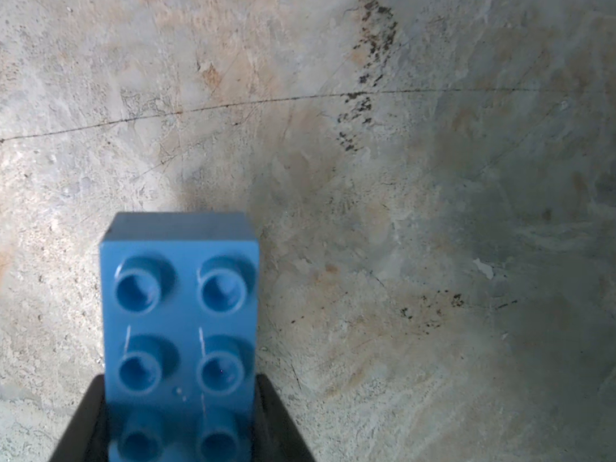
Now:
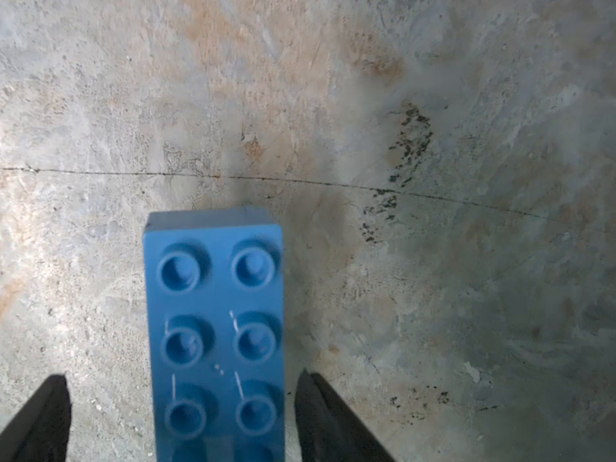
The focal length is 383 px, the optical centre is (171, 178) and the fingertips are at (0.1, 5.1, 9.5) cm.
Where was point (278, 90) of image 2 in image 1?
[226, 11]
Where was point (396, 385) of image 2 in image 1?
[403, 295]
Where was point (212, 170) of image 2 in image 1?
[173, 106]
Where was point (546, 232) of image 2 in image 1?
[541, 105]
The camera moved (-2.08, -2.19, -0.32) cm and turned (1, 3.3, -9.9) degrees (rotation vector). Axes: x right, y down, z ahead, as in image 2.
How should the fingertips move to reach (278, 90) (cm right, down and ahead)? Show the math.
Same point in image 1: (226, 11)
Lens distortion: small
Corrected for the turn = (226, 11) rotated by (-1, -3.3, 9.9) degrees = (230, 30)
Parallax in y = 30 - 90 = -60 px
Pixels from centre = 30 - 178 = -148 px
Depth = (focal length · move down - pixels from centre · move ahead) / parallax = (383 · (-2.19) - (-148) · (-0.32)) / (-60) = (-838.77 - 47.36) / (-60) = -886.13 / (-60) = 14.8 cm
Right of the camera ≈ 4.1 cm
Down from the camera ≈ -3.2 cm
Offset = (right, down, depth) - fingertips = (4.1, -3.2, 14.8) - (0.1, 5.1, 9.5) = (4.0, -8.3, 5.3) cm
If I closed now, would that point be between the fingertips? no
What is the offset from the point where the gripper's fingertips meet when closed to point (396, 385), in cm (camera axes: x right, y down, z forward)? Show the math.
Same point in image 1: (403, 295)
Lens distortion: small, but non-square pixels can throw off triangulation
Depth by eye ≈ 17.6 cm
Right of the camera ≈ 10.3 cm
Down from the camera ≈ 8.9 cm
Offset = (right, down, depth) - fingertips = (10.3, 8.9, 17.6) - (0.1, 5.1, 9.5) = (10.2, 3.8, 8.1) cm
If I closed now, would that point be between the fingertips? no
